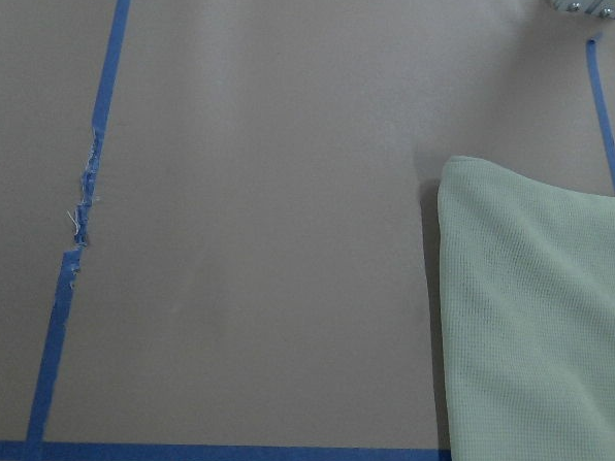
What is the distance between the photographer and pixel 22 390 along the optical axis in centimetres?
26.2

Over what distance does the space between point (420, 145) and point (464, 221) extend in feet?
0.215

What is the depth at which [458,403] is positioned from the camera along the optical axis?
0.978 ft

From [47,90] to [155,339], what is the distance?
0.619 ft

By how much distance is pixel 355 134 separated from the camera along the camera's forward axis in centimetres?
35.6

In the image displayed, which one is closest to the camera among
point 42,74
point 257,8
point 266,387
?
point 266,387

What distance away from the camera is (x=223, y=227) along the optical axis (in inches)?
12.37

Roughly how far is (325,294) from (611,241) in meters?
0.224

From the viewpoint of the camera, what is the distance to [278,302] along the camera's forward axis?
0.993 ft

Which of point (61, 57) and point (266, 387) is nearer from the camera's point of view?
point (266, 387)

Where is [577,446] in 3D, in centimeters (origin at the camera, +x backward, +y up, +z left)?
(-30.0, -13.6, -17.0)

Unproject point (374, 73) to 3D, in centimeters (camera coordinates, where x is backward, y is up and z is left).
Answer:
(-37.9, 12.3, -5.2)

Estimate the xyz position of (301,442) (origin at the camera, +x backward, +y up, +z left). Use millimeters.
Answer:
(-276, -123, 3)

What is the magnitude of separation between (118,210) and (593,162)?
0.361 m

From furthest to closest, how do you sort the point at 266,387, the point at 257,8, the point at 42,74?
the point at 257,8 > the point at 42,74 > the point at 266,387

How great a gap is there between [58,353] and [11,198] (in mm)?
103

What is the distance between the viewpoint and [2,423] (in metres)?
0.254

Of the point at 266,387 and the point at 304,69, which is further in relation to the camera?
the point at 304,69

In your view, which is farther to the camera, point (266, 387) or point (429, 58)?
point (429, 58)

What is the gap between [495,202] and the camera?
356 mm

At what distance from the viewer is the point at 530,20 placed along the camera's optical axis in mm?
429

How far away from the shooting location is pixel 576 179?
1.233 feet

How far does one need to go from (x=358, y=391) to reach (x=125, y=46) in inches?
11.40
